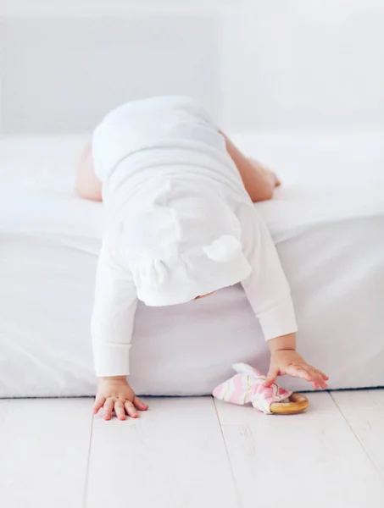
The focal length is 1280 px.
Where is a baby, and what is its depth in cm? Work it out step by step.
Pixel: (179, 234)
Opposite edges: (153, 99), (265, 383)
Apparent size = √((265 - 153)² + (383 - 99)²) = 305 px
True size ≈ 51.6 cm
Distance = focal length · true size / apparent size = 1280 · 51.6 / 305 = 216.6 cm
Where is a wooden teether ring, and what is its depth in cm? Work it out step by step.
Pixel: (291, 405)
Opposite edges: (270, 410), (308, 400)
Apparent size = √((308 - 270)² + (410 - 400)²) = 39 px
True size ≈ 6.6 cm
Distance = focal length · true size / apparent size = 1280 · 6.6 / 39 = 216.6 cm
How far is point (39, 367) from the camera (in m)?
2.212
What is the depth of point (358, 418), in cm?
211.7
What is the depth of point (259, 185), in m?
2.432
